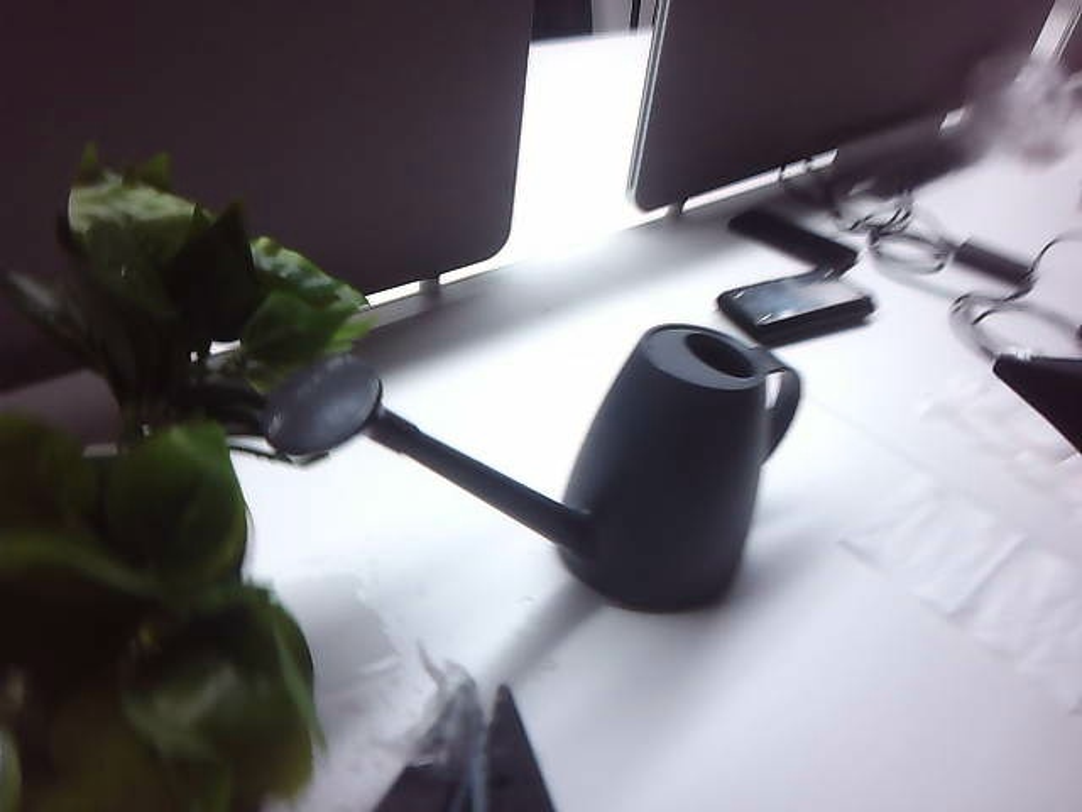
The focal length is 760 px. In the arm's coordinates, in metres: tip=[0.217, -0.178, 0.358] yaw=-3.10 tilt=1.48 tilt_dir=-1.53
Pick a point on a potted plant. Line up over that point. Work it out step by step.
Potted plant: pixel (156, 672)
Where the gripper would land: below the picture
Gap right in the picture ≈ -0.110 m
Gap up in the picture ≈ 0.095 m
Picture right, in the arm's axes = (cos(yaw), sin(yaw)) = (cos(-3.10), sin(-3.10)) = (-0.999, -0.042)
Picture up, in the arm's axes = (-sin(yaw), cos(yaw)) = (0.042, -0.999)
Move = gap right × picture right + gap up × picture up = -0.110 × (-0.999, -0.042) + 0.095 × (0.042, -0.999) = (0.114, -0.090) m
New position = tip + move = (0.217, -0.178) + (0.114, -0.090) = (0.331, -0.268) m
Length of the move = √(0.114² + (-0.090)²) = 0.145 m
Lined up already (within 0.02 m)? 0.145 ≥ 0.02, so no
